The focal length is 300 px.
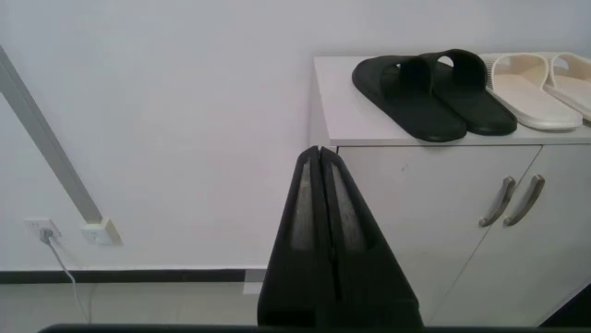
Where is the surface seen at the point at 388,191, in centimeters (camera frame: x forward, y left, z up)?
(32.2, -10.2, -2.4)

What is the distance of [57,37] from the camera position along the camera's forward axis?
44.0 centimetres

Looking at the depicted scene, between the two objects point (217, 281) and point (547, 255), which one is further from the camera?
point (217, 281)

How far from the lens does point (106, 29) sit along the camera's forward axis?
436 mm

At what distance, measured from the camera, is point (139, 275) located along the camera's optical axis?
81.4 centimetres

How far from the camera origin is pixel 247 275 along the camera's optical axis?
84.0 centimetres

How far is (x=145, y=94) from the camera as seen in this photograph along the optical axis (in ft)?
1.646

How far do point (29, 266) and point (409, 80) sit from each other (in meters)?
1.024

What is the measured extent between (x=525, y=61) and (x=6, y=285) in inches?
49.96

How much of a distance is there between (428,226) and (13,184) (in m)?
0.788

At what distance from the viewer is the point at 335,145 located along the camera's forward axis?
0.279 m

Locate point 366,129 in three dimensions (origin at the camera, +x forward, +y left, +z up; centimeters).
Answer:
(28.8, -6.9, 3.8)

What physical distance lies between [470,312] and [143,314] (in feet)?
2.527

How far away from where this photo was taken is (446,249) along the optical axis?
403mm

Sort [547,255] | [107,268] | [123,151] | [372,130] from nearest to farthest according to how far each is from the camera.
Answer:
[372,130]
[547,255]
[123,151]
[107,268]

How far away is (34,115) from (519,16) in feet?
2.663

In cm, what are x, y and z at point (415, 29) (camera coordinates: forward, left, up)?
(46.2, -18.9, 21.8)

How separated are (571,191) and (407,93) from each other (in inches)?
8.93

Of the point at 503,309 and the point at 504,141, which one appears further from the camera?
the point at 503,309

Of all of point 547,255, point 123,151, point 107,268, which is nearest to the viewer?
point 547,255

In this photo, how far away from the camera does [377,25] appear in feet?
1.491

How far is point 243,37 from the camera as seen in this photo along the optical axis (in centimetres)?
45.3

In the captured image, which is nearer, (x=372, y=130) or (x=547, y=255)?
(x=372, y=130)
